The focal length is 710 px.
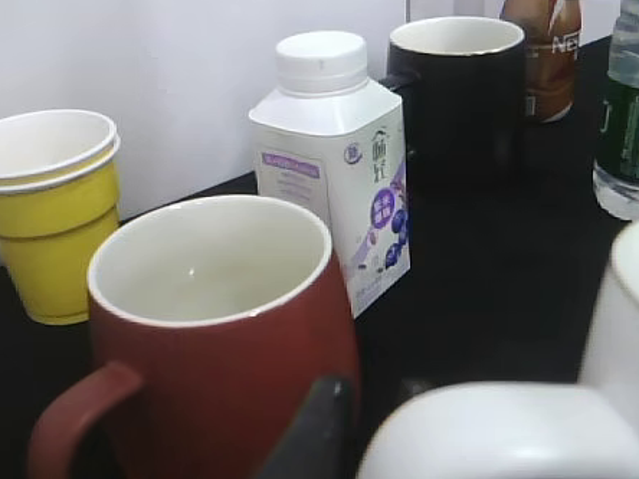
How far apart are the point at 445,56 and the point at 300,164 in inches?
5.33

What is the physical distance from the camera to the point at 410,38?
1.442 ft

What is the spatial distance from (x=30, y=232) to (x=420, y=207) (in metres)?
0.21

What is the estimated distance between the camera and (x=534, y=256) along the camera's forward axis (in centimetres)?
35.5

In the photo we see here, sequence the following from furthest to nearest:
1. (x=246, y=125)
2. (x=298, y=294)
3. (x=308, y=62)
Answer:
1. (x=246, y=125)
2. (x=308, y=62)
3. (x=298, y=294)

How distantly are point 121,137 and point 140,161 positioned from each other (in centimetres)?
1.9

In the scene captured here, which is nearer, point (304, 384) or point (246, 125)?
point (304, 384)

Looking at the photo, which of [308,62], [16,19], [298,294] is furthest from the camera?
[16,19]

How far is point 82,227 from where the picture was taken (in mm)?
318

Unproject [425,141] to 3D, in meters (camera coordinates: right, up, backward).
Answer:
(0.062, 0.058, -0.414)

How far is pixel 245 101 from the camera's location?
452mm

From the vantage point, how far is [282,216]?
0.833 ft

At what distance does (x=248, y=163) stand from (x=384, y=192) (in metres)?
0.17

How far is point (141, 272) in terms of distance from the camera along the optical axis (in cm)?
24.8

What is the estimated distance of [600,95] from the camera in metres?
0.54

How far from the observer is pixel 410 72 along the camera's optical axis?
0.40m

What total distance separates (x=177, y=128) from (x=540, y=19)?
0.824ft

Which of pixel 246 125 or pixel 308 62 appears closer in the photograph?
pixel 308 62

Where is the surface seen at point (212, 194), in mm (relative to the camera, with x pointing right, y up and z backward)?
(-67, 28, -447)

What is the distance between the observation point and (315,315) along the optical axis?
0.709 feet

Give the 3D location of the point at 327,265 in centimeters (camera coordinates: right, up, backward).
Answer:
(0.3, -0.8, -22.2)

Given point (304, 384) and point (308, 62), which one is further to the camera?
point (308, 62)

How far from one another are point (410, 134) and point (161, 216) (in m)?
0.20
